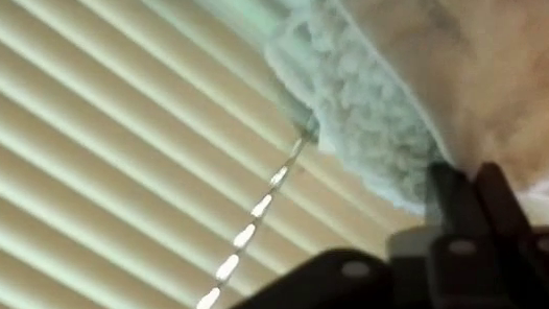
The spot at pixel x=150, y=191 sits 38.0 cm from the camera.
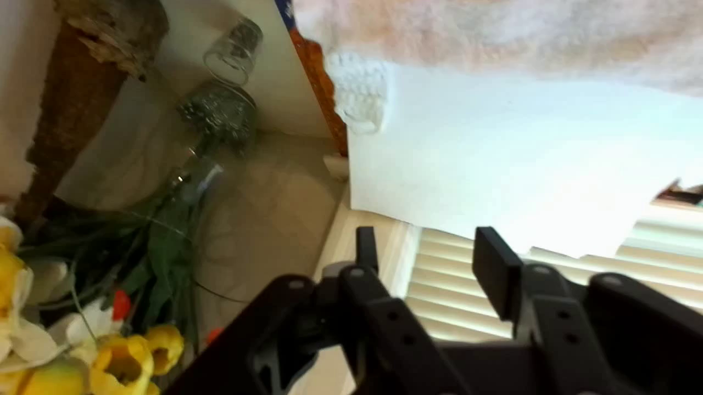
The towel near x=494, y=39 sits 23.8 cm from the camera.
